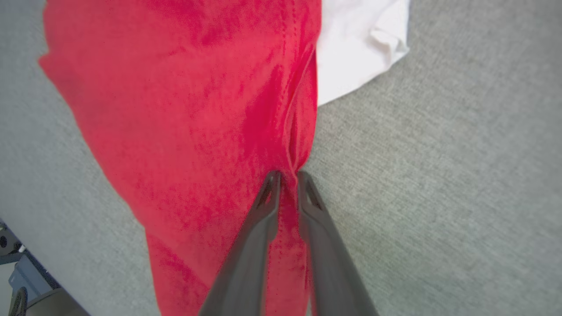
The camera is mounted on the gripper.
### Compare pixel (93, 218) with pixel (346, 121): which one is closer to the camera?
Pixel (346, 121).

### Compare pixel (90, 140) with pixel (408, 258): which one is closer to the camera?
Pixel (408, 258).

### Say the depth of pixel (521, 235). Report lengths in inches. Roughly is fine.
4in.

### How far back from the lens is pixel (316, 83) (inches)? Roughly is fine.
4in.

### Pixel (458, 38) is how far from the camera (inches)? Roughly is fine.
4in.

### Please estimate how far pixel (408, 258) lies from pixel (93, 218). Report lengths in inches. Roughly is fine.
7in.

